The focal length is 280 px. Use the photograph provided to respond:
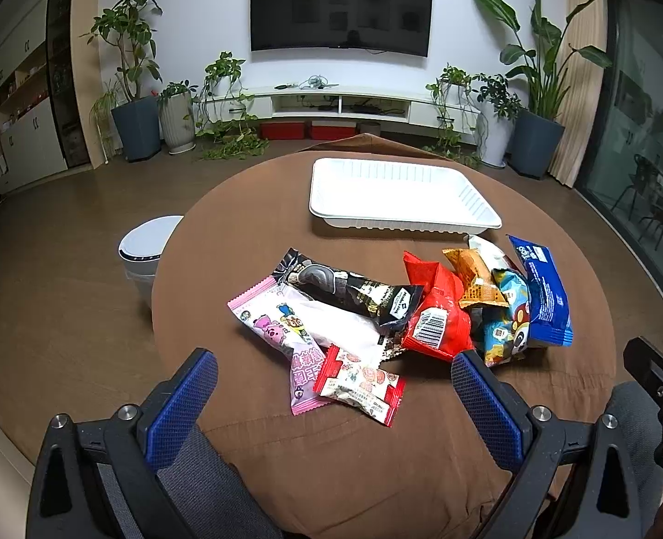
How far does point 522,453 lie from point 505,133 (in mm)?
2823

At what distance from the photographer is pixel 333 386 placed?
0.224m

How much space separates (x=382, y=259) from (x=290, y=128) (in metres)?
2.271

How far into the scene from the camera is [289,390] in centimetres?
23.6

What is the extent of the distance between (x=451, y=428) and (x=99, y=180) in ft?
10.002

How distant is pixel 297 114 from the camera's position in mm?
2170

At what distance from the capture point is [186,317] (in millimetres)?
291

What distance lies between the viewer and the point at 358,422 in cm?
21.4

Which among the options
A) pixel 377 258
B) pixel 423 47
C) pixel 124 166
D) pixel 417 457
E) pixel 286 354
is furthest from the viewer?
pixel 124 166

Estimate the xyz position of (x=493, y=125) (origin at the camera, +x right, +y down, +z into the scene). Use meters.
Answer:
(1.435, -1.290, 2.026)

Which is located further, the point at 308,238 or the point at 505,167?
the point at 505,167

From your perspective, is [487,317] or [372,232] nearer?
[487,317]

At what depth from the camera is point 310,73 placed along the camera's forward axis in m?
1.926

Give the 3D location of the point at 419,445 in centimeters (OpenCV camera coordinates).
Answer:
(7.2, 14.4, 19.5)

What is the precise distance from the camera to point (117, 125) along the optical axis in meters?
1.886

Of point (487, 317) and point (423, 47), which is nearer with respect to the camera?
point (487, 317)

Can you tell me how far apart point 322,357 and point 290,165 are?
0.470 m

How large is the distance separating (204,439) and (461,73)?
2.663m

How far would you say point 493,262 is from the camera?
28.8 cm

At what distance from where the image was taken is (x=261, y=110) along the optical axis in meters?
2.002

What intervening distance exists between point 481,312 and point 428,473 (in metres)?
0.165

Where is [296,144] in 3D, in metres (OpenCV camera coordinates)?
(-0.295, -1.040, 2.214)

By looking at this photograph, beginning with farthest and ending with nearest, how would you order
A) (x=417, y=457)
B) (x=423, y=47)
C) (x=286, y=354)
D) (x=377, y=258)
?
1. (x=423, y=47)
2. (x=377, y=258)
3. (x=286, y=354)
4. (x=417, y=457)
